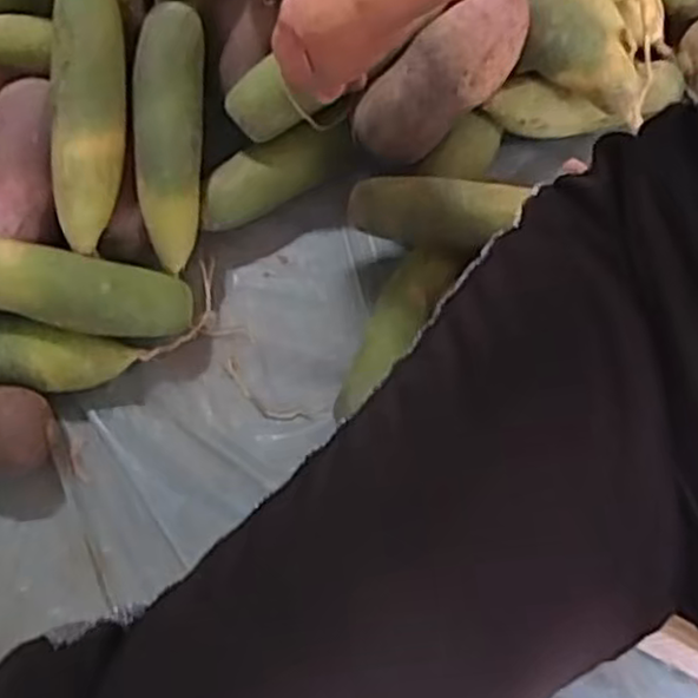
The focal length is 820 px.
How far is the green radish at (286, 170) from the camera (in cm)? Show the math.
Endpoints: (201, 209), (350, 134)
Actual size ≈ 14.0 cm
Size in the image = √((350 - 201)² + (209 - 134)²) = 167 px
Depth = focal length × actual size / size in the image = 820 × 14.0 / 167 = 68.7 cm
